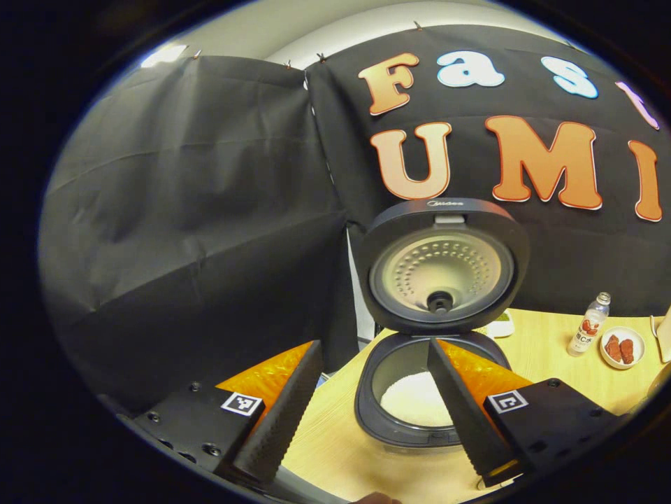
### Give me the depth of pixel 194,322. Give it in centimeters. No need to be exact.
Its depth is about 55 centimetres.

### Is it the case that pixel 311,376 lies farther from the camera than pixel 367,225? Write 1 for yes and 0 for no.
0

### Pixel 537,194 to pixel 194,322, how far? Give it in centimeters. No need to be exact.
Approximately 111 centimetres.

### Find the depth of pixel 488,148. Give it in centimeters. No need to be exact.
Roughly 50 centimetres.

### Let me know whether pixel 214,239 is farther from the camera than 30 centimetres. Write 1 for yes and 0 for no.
1

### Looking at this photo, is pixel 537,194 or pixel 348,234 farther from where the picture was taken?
Pixel 348,234 is further away.

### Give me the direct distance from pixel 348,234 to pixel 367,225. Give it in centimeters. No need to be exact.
My estimate is 12 centimetres.

